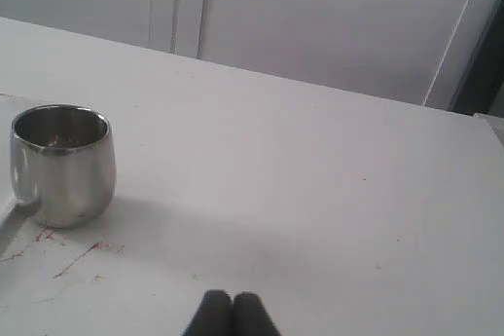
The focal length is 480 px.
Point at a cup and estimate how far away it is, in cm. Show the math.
Position in the image: (62, 166)
Opposite edges: (63, 104), (63, 228)
Size in pixels = 228 - 104 = 124 px
True size ≈ 9.8 cm
Depth = focal length · true size / size in pixels = 480 · 9.8 / 124 = 37.9 cm
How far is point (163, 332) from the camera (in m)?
0.322
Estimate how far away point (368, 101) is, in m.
0.703
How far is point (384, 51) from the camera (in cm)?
103.7
